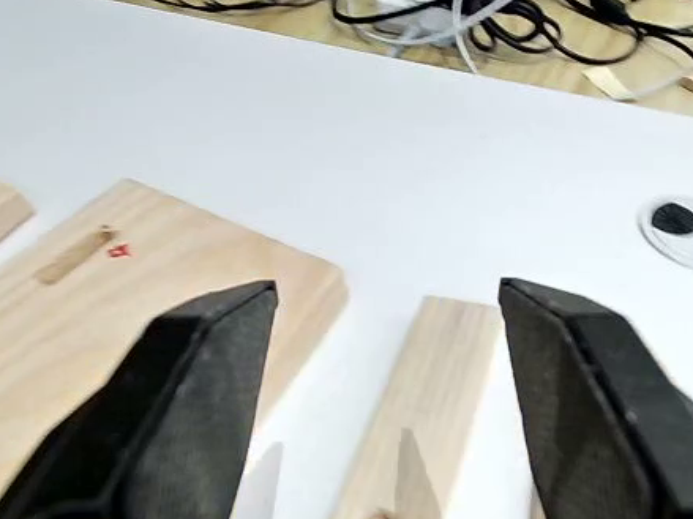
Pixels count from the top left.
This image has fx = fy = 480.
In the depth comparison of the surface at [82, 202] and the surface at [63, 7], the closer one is the surface at [82, 202].
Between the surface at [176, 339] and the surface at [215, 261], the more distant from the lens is the surface at [215, 261].
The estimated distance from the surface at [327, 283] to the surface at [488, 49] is 304 millimeters.
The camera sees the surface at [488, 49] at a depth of 406 millimeters.
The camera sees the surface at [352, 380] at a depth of 208 millimeters.
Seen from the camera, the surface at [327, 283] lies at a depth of 210 millimeters.
